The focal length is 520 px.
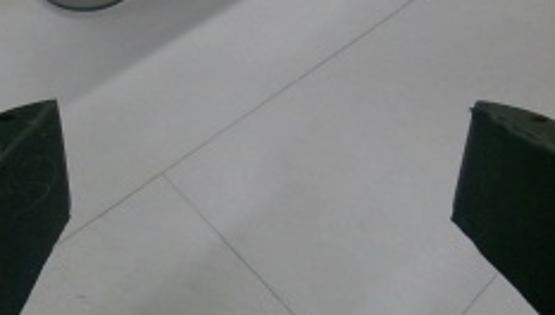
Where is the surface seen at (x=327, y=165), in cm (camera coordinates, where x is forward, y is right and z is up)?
(17.7, 1.6, -0.3)

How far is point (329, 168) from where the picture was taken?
17.7cm

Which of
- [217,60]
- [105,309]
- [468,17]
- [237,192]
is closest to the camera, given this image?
[105,309]

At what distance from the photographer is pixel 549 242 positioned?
3.24 inches

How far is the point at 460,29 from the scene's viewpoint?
223 millimetres

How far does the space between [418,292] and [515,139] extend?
8.2cm

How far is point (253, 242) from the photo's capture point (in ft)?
0.518

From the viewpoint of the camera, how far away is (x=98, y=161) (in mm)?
164

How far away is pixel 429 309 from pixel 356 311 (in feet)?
0.074

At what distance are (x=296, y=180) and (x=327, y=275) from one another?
0.110ft

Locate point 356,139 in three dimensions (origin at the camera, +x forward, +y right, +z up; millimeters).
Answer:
(185, 27, 6)

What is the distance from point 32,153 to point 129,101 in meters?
0.097

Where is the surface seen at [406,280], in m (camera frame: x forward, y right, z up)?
(0.160, 0.039, -0.037)

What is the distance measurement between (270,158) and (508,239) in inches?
3.74

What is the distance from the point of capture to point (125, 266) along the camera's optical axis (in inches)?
5.79

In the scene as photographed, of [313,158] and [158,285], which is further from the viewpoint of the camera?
[313,158]

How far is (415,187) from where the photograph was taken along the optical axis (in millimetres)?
178

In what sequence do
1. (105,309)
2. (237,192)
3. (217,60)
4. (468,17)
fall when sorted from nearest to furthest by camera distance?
(105,309) → (237,192) → (217,60) → (468,17)

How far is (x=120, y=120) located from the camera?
17.4 centimetres

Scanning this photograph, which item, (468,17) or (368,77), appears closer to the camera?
(368,77)

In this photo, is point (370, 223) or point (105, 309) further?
point (370, 223)

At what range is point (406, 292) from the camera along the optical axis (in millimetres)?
157

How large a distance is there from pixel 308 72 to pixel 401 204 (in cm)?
6.0
